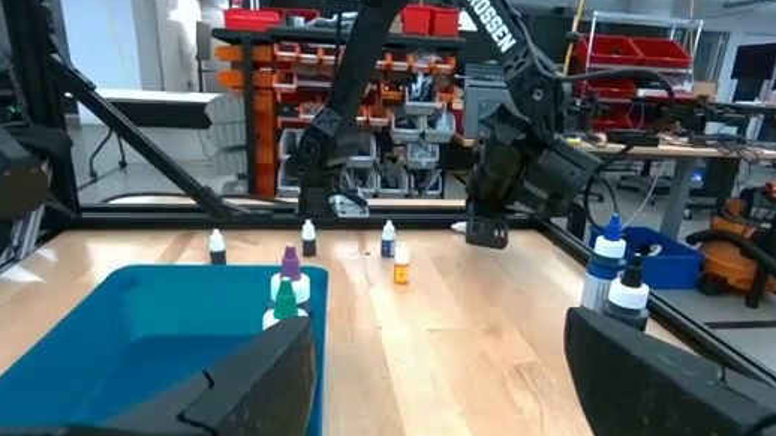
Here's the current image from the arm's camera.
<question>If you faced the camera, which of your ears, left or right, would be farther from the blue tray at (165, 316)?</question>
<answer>left</answer>
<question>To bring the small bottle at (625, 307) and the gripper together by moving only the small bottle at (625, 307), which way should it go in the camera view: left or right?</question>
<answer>left</answer>
